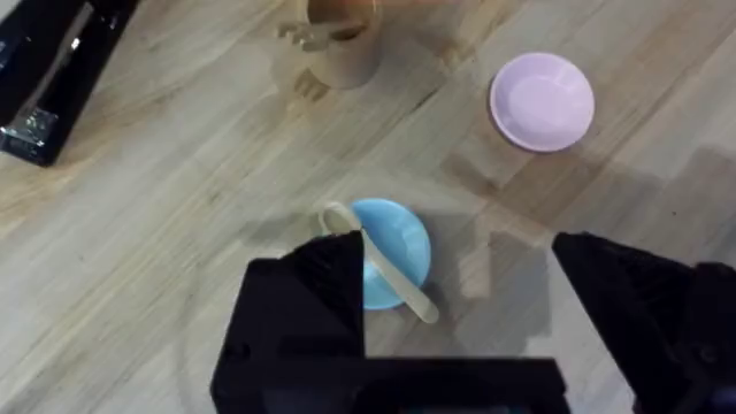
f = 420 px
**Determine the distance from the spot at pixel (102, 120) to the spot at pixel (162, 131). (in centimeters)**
Around 4.6 cm.

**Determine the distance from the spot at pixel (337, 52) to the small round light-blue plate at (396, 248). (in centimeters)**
Around 14.0 cm.

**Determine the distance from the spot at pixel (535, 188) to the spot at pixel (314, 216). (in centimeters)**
Around 16.9 cm.

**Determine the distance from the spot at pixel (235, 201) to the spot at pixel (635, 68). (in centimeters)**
Around 33.3 cm.

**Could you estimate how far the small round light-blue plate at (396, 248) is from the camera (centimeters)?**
It's roughly 30.2 cm from the lens.

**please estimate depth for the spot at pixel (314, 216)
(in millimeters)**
It's about 310 mm away.

